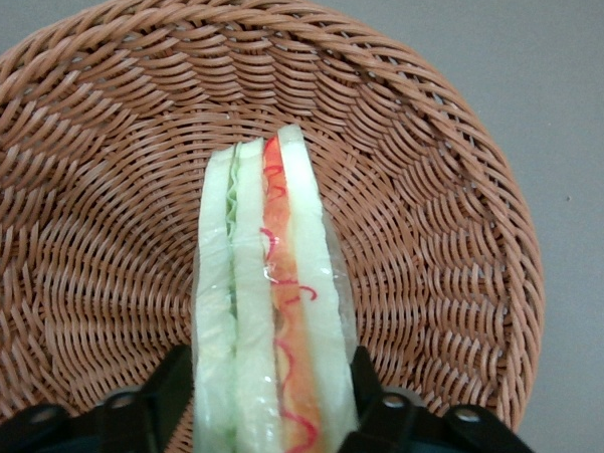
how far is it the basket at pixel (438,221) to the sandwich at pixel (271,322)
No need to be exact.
Approximately 11 cm.
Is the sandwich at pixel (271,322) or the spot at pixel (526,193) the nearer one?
It's the sandwich at pixel (271,322).
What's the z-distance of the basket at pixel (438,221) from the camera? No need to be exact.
Around 20 cm.
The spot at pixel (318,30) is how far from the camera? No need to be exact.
The depth is 16 cm.
